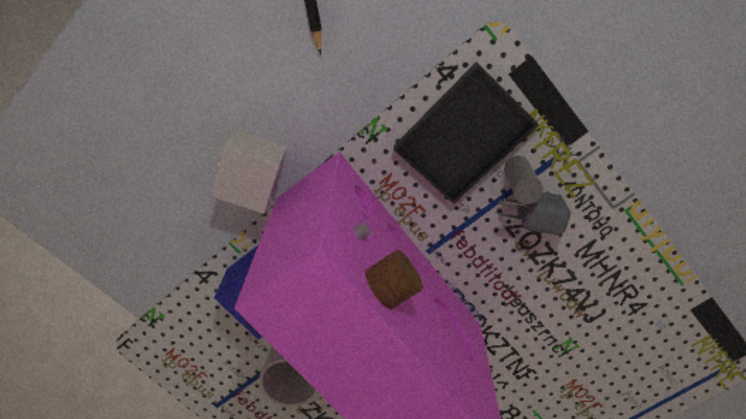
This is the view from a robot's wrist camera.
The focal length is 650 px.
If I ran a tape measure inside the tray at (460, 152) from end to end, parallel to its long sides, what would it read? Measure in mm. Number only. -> 81
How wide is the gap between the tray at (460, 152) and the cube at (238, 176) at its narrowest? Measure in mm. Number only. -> 83
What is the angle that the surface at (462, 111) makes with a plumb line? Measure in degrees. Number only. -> 90
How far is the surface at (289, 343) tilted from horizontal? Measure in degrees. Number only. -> 0
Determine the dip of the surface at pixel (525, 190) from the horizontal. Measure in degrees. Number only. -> 1
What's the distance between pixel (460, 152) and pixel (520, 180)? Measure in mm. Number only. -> 58
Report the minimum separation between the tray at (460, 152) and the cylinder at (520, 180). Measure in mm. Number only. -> 8
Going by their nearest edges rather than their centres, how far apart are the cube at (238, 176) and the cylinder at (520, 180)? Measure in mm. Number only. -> 171
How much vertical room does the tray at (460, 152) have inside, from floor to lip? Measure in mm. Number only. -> 9
